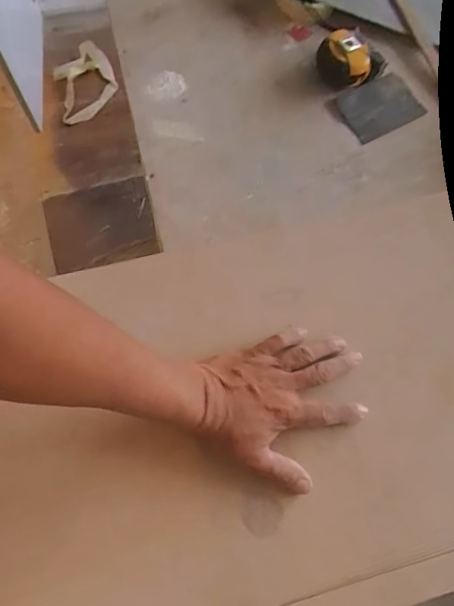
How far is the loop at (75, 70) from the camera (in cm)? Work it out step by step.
Edges: (62, 119), (113, 71)
Actual size ≈ 24.3 cm
Size in the image = √((113 - 62)² + (119 - 71)²) = 70 px
Focal length ≈ 450 px
Distance from the camera = focal length · actual size / size in the image = 450 · 24.3 / 70 = 156.2 cm
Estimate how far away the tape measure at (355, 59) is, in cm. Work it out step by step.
Edges: (315, 62), (385, 62)
Actual size ≈ 9.3 cm
Size in the image = 385 - 315 = 70 px
Distance from the camera = focal length · actual size / size in the image = 450 · 9.3 / 70 = 59.8 cm
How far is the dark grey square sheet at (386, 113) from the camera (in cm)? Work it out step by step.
Edges: (344, 123), (410, 89)
Actual size ≈ 10.0 cm
Size in the image = √((410 - 344)² + (123 - 89)²) = 74 px
Distance from the camera = focal length · actual size / size in the image = 450 · 10.0 / 74 = 60.8 cm
